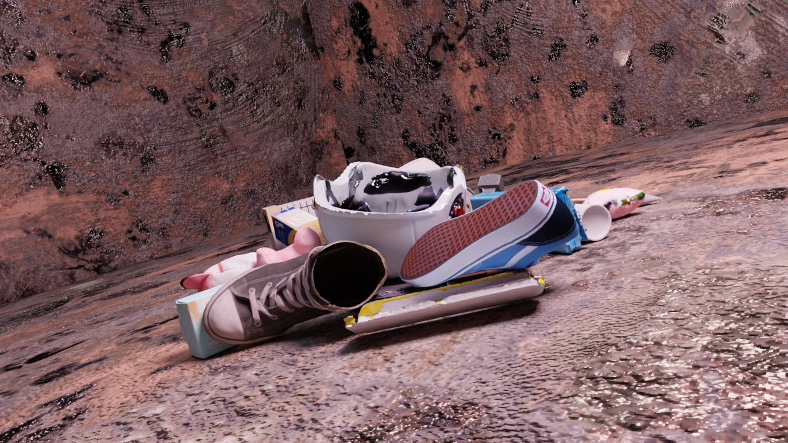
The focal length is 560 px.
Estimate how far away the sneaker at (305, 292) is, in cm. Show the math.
Opposite edges: (204, 325), (385, 262)
True size across the view ≈ 22.7 cm
Size in pixels = √((385 − 204)² + (325 − 262)²) = 192 px
Depth = focal length × true size / size in pixels = 560 × 22.7 / 192 = 66.2 cm
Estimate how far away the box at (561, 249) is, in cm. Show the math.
Opposite edges: (473, 208), (571, 201)
True size across the view ≈ 15.0 cm
Size in pixels = √((571 − 473)² + (208 − 201)²) = 98 px
Depth = focal length × true size / size in pixels = 560 × 15.0 / 98 = 85.7 cm
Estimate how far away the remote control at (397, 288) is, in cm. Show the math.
Opposite edges: (379, 289), (411, 285)
True size across the view ≈ 4.4 cm
Size in pixels = √((411 − 379)² + (289 − 285)²) = 32 px
Depth = focal length × true size / size in pixels = 560 × 4.4 / 32 = 77.0 cm
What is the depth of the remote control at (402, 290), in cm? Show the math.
Opposite edges: (370, 300), (435, 287)
True size across the view ≈ 8.5 cm
Size in pixels = √((435 − 370)² + (300 − 287)²) = 66 px
Depth = focal length × true size / size in pixels = 560 × 8.5 / 66 = 72.1 cm
